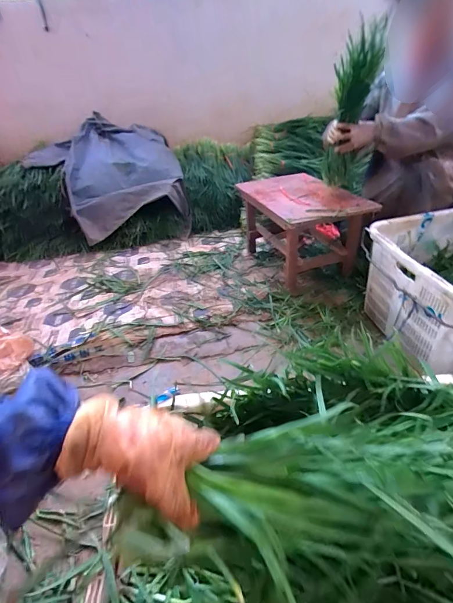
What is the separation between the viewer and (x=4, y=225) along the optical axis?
160.6 centimetres

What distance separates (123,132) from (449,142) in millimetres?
1438

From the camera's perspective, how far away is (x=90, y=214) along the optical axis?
1.599m

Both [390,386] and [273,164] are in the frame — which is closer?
[390,386]

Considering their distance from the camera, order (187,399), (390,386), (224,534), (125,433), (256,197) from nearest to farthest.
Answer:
(125,433)
(224,534)
(390,386)
(187,399)
(256,197)

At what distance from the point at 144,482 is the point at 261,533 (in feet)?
0.370

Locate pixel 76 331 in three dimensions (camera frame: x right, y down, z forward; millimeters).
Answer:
(-553, 113, 1207)

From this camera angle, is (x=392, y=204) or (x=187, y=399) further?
(x=392, y=204)

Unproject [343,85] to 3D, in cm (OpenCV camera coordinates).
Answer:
(37.5, -69.4, 104.7)

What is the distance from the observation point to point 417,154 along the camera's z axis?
109.1cm

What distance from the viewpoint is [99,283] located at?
1.437m

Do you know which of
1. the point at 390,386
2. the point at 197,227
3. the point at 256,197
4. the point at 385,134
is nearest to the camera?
the point at 390,386

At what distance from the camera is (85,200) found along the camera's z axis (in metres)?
1.580

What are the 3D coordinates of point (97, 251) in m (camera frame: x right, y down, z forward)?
(-0.671, -0.259, 1.702)

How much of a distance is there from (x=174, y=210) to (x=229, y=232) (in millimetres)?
312

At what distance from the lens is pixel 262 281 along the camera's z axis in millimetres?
1339

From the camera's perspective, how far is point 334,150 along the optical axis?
1148 mm

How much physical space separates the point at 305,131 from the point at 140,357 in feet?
4.779

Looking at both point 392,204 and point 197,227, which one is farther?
point 197,227

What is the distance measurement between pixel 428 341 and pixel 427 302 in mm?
120

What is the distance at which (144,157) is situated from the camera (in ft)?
5.359

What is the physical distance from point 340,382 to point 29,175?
1697mm

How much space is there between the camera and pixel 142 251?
1676 mm
